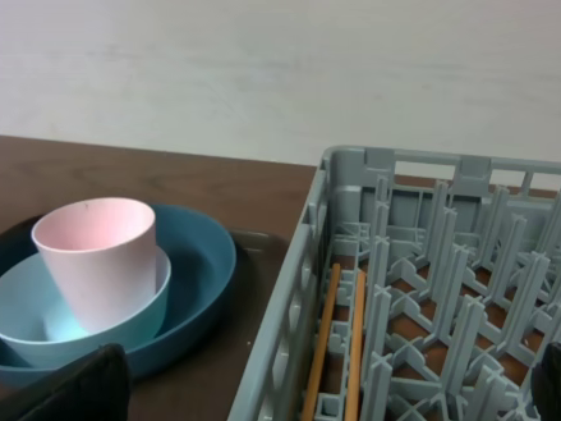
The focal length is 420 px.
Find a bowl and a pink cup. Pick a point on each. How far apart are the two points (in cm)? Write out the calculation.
Bowl: at (30, 319), depth ~ 29.1 cm
Pink cup: at (95, 236), depth ~ 30.9 cm
Difference across the image ~ 6.9 cm
Depth difference = 30.9 - 29.1 = 1.8 cm
Straight-line distance = sqrt(difference across the image**2 + depth difference**2) = sqrt(6.9**2 + 1.8**2) = 7.1 cm
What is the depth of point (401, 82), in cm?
54.5
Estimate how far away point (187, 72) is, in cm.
58.4
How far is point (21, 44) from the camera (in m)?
0.60
